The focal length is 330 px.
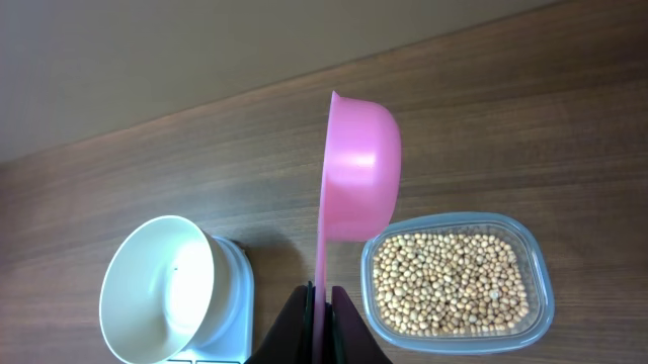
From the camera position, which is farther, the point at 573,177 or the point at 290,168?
the point at 290,168

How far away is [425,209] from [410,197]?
0.024 metres

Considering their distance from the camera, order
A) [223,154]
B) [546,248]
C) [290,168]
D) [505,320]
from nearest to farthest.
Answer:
[505,320], [546,248], [290,168], [223,154]

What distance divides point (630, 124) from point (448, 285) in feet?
0.881

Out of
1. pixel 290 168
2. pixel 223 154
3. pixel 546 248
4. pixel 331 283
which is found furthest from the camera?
pixel 223 154

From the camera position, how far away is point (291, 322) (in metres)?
0.070

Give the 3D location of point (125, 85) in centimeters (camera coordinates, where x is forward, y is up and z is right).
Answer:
(55.9, 16.5, -33.6)

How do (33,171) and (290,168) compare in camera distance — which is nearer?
(290,168)

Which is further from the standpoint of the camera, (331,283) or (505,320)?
(331,283)

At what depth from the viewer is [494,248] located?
32.5 cm

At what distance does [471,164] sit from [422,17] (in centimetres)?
21.8

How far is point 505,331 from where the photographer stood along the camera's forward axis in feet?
0.958

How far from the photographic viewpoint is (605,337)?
0.298 meters

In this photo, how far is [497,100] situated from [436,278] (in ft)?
0.808

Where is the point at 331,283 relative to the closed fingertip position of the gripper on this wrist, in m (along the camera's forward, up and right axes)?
(0.312, -0.092, 0.014)

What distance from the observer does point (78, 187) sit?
66.6cm

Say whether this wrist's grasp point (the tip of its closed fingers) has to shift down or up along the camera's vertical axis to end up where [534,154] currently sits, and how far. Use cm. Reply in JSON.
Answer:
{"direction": "up", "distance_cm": 6.6}

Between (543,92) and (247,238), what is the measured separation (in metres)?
0.431

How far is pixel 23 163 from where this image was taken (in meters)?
0.775

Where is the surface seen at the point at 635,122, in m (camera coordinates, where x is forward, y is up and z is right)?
(0.351, 0.063, 0.340)

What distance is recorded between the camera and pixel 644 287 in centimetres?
30.1

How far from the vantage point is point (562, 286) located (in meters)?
0.323

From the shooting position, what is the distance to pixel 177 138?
608mm

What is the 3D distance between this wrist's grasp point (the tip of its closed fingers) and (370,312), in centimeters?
23.8

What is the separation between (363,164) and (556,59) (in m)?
0.441

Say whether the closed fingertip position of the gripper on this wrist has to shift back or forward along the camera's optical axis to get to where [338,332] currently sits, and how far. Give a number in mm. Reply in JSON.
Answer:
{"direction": "back", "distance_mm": 28}

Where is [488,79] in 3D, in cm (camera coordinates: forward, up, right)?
(42.9, 13.4, 22.1)
